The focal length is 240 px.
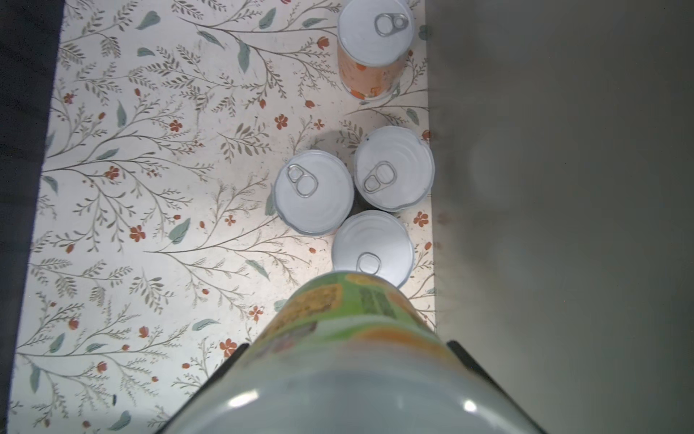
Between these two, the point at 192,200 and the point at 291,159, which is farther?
the point at 192,200

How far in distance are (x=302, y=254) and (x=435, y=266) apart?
0.149 metres

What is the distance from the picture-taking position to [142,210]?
28.7 centimetres

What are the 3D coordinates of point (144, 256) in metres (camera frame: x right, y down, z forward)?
(-0.236, 0.043, 0.282)

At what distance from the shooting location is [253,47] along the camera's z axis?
0.985ft

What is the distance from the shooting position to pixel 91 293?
28.0 cm

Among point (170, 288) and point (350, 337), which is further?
point (170, 288)

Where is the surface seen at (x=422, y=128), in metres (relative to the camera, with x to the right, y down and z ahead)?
(0.089, -0.099, 0.290)

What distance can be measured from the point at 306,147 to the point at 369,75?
0.101 meters

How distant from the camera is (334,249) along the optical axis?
22.0cm

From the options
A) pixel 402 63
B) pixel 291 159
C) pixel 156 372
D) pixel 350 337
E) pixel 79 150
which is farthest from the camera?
pixel 79 150

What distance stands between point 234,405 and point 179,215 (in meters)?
0.293

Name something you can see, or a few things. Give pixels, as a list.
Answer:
- green-and-orange can (345, 312)

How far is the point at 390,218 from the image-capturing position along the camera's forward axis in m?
0.219

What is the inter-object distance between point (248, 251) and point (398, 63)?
24.7cm

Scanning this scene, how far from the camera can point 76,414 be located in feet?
0.888

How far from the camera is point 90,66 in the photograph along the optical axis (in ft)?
0.987

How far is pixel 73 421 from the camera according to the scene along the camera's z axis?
0.270m
